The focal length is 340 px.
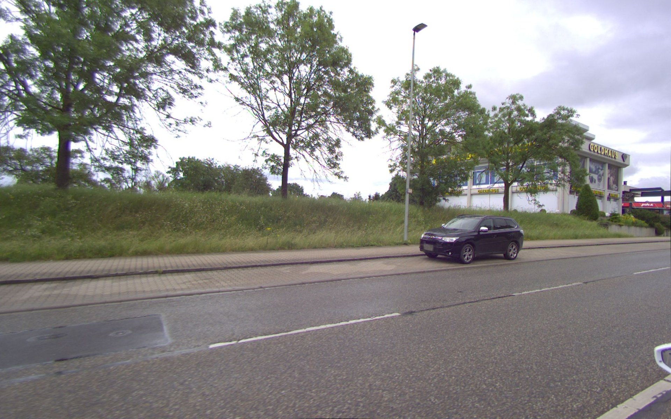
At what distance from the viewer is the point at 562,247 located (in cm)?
1793

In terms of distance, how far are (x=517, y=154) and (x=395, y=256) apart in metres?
21.0

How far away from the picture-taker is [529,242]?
18965 mm

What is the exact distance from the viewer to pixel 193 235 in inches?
493

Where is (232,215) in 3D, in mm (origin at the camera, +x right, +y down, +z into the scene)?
(-4921, 169, 16025)

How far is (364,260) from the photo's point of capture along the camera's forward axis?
11.6m

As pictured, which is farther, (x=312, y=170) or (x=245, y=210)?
(x=312, y=170)

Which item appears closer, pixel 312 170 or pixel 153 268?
pixel 153 268

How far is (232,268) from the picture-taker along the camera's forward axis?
32.1 feet

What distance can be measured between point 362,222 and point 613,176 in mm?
47220

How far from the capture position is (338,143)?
1696 centimetres

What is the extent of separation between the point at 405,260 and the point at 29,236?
42.0 feet

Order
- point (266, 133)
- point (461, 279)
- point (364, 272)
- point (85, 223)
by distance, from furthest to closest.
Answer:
point (266, 133)
point (85, 223)
point (364, 272)
point (461, 279)

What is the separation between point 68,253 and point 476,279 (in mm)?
11740

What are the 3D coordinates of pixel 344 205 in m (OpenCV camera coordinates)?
(0.37, -0.36, 20.47)

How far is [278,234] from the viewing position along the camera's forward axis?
14098 millimetres

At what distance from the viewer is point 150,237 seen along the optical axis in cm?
1164

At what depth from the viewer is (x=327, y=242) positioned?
49.5ft

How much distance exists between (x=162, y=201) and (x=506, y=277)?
47.3 feet

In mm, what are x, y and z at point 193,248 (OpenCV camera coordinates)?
(-5148, 1248, 12237)

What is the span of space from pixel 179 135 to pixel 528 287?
48.3ft

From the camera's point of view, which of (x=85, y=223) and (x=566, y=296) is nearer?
(x=566, y=296)

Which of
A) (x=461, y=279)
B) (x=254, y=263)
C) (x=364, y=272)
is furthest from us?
(x=254, y=263)
